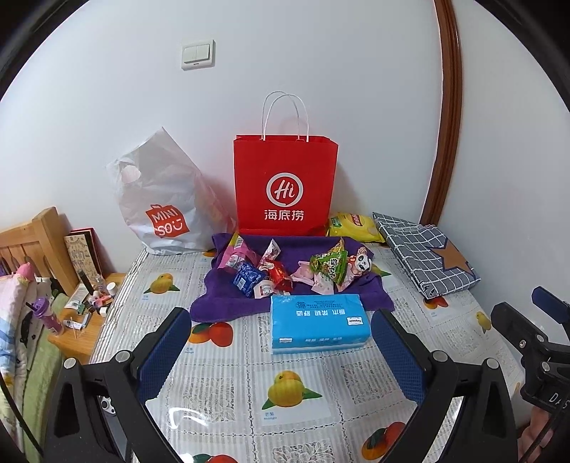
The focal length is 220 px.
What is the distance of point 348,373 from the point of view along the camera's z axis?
0.960ft

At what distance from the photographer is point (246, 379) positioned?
0.924 ft

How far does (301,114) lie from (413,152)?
0.40 meters

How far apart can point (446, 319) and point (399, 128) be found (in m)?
0.56

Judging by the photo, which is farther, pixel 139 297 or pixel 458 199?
pixel 458 199

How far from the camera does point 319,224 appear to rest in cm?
54.3

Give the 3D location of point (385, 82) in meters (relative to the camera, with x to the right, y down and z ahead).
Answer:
(0.309, -0.487, 0.453)

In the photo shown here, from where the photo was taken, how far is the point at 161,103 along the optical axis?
0.43m

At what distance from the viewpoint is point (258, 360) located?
0.31 meters

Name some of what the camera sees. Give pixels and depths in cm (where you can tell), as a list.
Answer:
- blue tissue pack (317, 322): 31.0 cm
- purple cloth (214, 306): 36.0 cm
- table (285, 392): 26.6 cm
- folded grey checked cloth (428, 255): 53.2 cm
- yellow snack bag (353, 226): 59.3 cm
- cluttered wooden shelf (78, 306)

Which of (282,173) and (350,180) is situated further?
(350,180)

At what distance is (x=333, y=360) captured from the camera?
31.3 centimetres

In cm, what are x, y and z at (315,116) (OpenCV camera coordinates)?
(9.1, -35.2, 51.2)

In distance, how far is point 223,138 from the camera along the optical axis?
516 mm

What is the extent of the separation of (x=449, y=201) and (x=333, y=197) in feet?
1.45

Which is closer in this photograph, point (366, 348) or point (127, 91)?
point (366, 348)

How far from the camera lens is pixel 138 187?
1.174 ft

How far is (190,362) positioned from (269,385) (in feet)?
0.43
